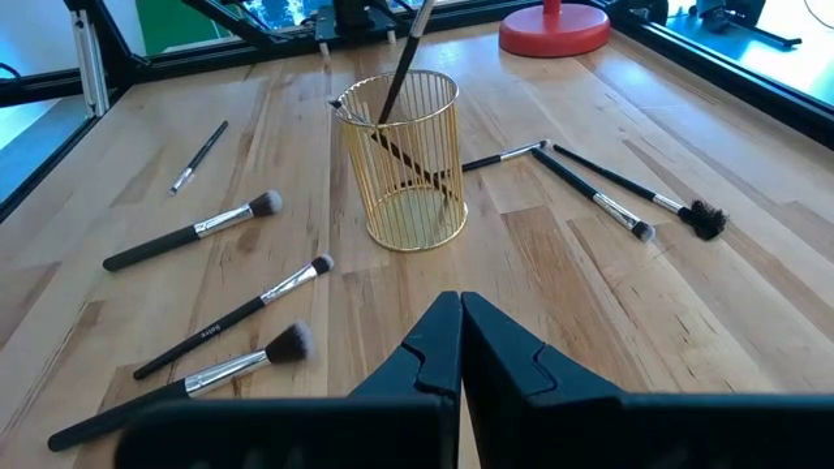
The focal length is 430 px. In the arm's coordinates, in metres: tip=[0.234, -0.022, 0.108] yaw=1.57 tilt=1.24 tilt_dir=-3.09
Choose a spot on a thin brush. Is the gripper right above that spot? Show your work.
Thin brush: pixel (319, 266)
Going straight down, the gripper lands: below the picture
Offset right in the picture ≈ -0.103 m
Offset up in the picture ≈ 0.147 m
Picture right, in the arm's axes = (cos(yaw), sin(yaw)) = (cos(1.57), sin(1.57)) = (0.001, 1.000)
Picture up, in the arm's axes = (-sin(yaw), cos(yaw)) = (-1.000, 0.001)
Move = offset right × picture right + offset up × picture up = -0.103 × (0.001, 1.000) + 0.147 × (-1.000, 0.001) = (-0.147, -0.103) m
New position = tip + move = (0.234, -0.022) + (-0.147, -0.103) = (0.087, -0.125) m
Distance to move = √((-0.147)² + (-0.103)²) = 0.179 m
Lined up (within 0.02 m)? 0.179 ≥ 0.02, so no
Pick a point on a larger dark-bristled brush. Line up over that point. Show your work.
Larger dark-bristled brush: pixel (265, 206)
Going straight down, the gripper lands: below the picture
Offset right in the picture ≈ -0.163 m
Offset up in the picture ≈ 0.221 m
Picture right, in the arm's axes = (cos(yaw), sin(yaw)) = (cos(1.57), sin(1.57)) = (0.001, 1.000)
Picture up, in the arm's axes = (-sin(yaw), cos(yaw)) = (-1.000, 0.001)
Move = offset right × picture right + offset up × picture up = -0.163 × (0.001, 1.000) + 0.221 × (-1.000, 0.001) = (-0.221, -0.163) m
New position = tip + move = (0.234, -0.022) + (-0.221, -0.163) = (0.013, -0.185) m
Distance to move = √((-0.221)² + (-0.163)²) = 0.275 m
Lined up already (within 0.02 m)? 0.275 ≥ 0.02, so no
